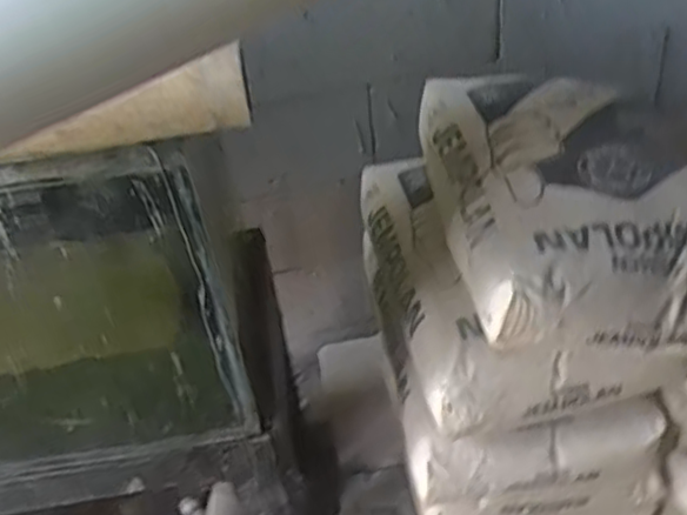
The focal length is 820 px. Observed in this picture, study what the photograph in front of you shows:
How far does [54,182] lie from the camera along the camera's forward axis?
2.651ft

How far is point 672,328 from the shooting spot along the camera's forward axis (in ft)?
3.325

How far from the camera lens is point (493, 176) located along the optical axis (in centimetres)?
118.2

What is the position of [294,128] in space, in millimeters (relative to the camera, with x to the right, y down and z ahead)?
(-91, -240, 1531)

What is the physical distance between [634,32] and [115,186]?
1.120m

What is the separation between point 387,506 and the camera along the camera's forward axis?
148.4 centimetres

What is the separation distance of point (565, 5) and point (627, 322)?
0.729 meters

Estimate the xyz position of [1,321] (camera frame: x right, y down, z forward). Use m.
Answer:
(-0.376, 0.071, 0.915)

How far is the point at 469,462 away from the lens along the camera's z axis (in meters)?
1.146

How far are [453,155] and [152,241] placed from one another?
1.785ft

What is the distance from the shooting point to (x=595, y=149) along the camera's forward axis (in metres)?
1.131

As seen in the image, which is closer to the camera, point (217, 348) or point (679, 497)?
point (217, 348)

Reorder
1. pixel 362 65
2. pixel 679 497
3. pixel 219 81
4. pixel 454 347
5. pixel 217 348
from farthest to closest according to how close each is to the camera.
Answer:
pixel 362 65
pixel 679 497
pixel 454 347
pixel 217 348
pixel 219 81

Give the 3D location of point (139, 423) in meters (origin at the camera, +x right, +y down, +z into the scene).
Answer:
(-0.262, 0.214, 1.063)

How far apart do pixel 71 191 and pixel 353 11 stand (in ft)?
2.340

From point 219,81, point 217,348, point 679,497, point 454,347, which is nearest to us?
point 219,81

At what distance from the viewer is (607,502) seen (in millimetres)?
1299

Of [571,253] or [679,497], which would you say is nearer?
[571,253]

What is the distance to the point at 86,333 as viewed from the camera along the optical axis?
940 millimetres

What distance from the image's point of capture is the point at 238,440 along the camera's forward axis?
1.105m

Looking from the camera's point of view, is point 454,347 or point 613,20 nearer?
point 454,347

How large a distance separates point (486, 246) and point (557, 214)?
0.100 m

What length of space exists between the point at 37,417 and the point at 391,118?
2.750 ft
